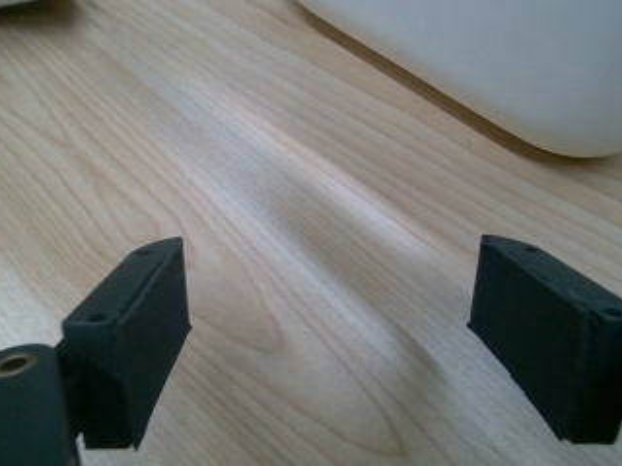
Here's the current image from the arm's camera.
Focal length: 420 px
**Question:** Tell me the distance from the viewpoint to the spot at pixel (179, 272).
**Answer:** 3.5in, roughly.

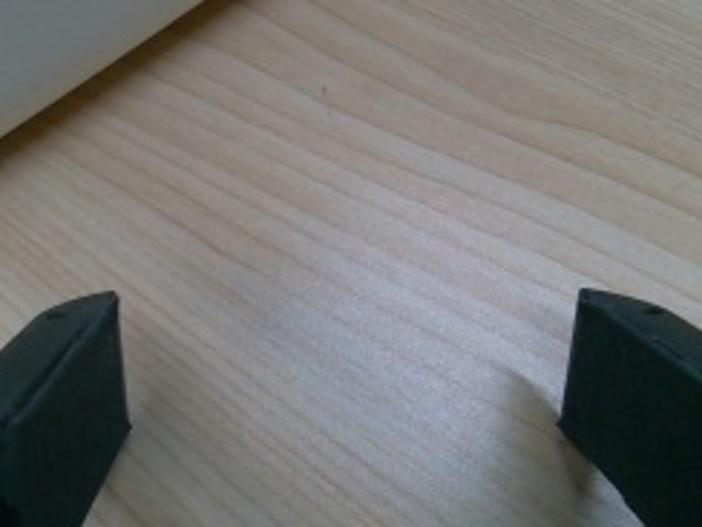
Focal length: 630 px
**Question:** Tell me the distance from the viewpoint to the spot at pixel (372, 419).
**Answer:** 4.1in, roughly.

